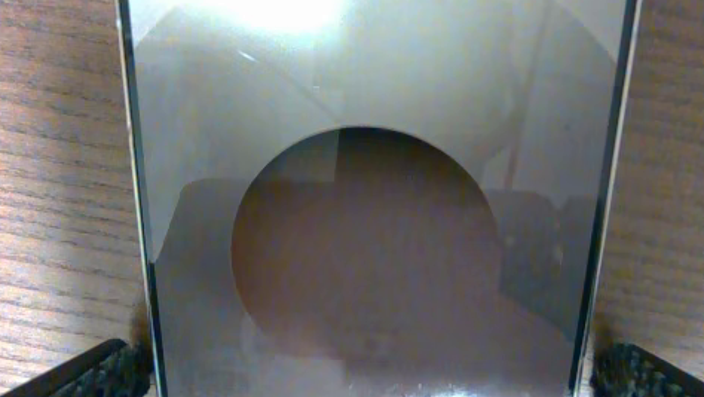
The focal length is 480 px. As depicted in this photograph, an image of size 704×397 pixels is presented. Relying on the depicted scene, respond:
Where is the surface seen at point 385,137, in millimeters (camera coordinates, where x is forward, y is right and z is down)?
(82, 6, -10)

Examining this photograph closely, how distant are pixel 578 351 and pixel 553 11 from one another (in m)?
0.06

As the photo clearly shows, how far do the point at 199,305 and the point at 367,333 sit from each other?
33 millimetres

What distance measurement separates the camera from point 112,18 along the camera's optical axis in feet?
0.27

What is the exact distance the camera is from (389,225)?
87mm

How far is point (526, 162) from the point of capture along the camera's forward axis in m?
0.08

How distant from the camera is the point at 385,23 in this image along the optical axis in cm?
7.7

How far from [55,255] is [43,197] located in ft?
0.04

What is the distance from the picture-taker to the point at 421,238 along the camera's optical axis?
0.09m

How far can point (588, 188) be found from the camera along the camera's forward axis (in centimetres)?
8.3

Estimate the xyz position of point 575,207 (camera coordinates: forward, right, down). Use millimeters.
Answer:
(84, 40, 2)

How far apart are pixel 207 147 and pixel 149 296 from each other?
0.108 feet

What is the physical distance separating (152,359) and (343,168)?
57mm

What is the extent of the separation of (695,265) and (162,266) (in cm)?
10.0

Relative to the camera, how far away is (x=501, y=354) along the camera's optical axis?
92 mm

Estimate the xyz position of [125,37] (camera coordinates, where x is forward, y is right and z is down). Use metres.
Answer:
(0.082, -0.038, -0.027)

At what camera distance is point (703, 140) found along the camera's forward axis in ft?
0.27

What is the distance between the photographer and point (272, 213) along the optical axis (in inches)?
3.45
